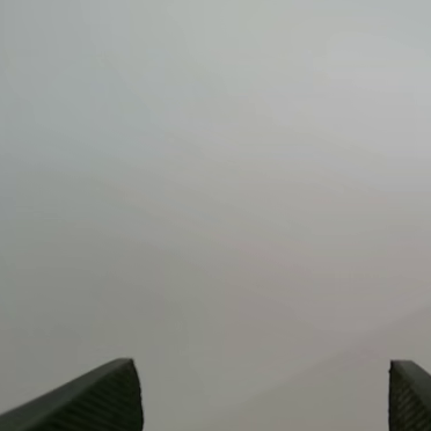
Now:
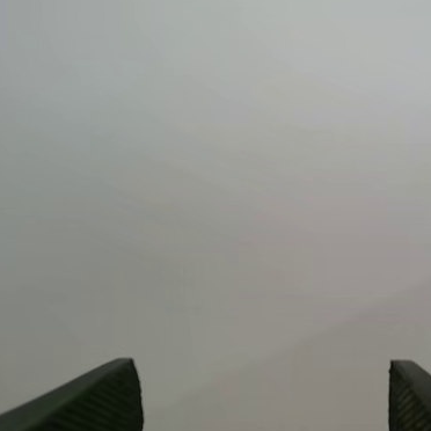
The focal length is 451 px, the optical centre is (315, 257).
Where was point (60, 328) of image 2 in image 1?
[46, 378]
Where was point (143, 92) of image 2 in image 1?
[127, 151]
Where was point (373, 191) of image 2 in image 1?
[347, 236]
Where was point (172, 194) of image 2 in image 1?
[155, 244]
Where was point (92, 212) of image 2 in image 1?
[78, 264]
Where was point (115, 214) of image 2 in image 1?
[101, 266]
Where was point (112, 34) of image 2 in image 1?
[99, 100]
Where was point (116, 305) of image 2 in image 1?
[102, 353]
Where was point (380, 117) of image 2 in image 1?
[350, 168]
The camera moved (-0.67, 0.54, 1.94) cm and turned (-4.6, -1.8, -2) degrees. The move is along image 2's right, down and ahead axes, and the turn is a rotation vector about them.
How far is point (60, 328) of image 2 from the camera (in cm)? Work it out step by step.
In image 1: (46, 378)
Lens distortion: small
Corrected for the turn = (46, 378) rotated by (4.6, 1.8, 2) degrees = (66, 329)
Disparity in x = 66 - 60 = 6 px, too small to triangulate
Depth ≈ 38.6 cm
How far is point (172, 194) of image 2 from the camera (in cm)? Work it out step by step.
In image 1: (155, 244)
Lens distortion: small
Corrected for the turn = (155, 244) rotated by (4.6, 1.8, 2) degrees = (171, 203)
Disparity in y = 203 - 194 = 9 px, too small to triangulate
Depth ≈ 35.7 cm
